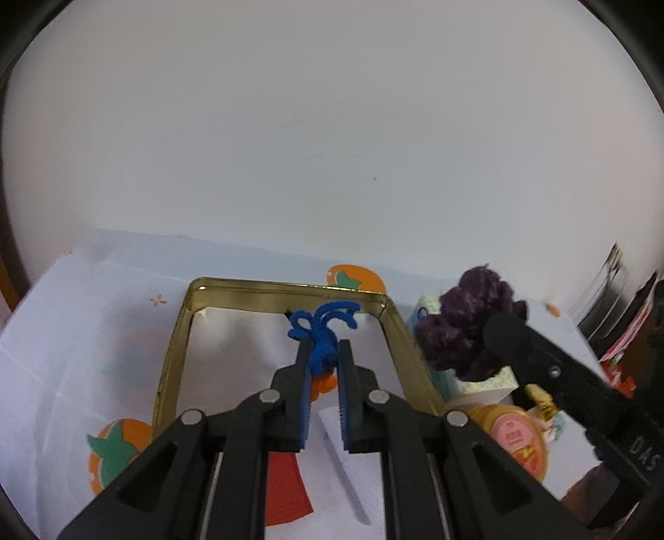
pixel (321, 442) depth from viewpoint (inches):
6.4
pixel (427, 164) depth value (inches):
11.8
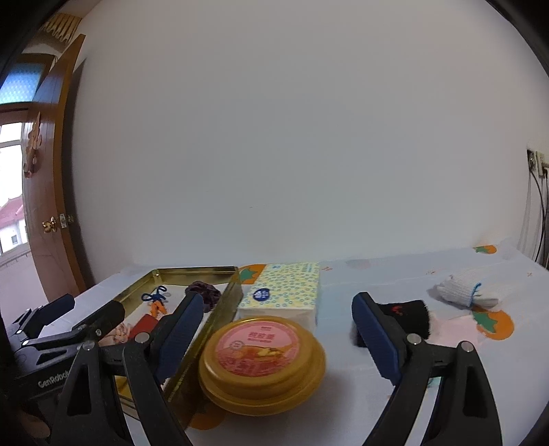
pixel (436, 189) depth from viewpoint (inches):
14.6
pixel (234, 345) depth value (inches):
6.7
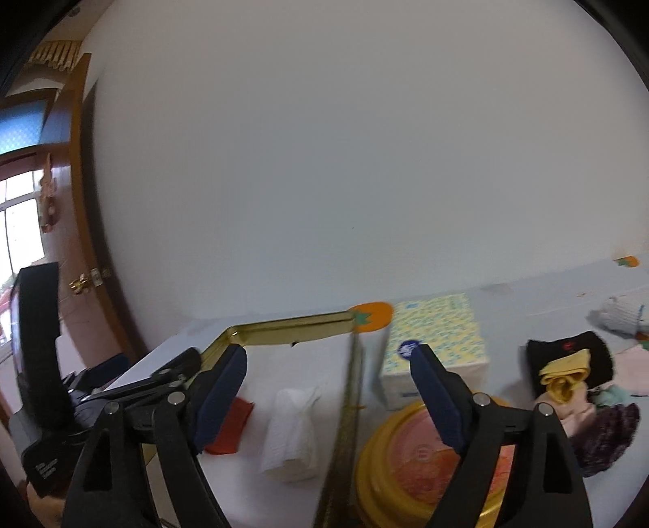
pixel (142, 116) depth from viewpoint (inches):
15.5
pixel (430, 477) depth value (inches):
3.5
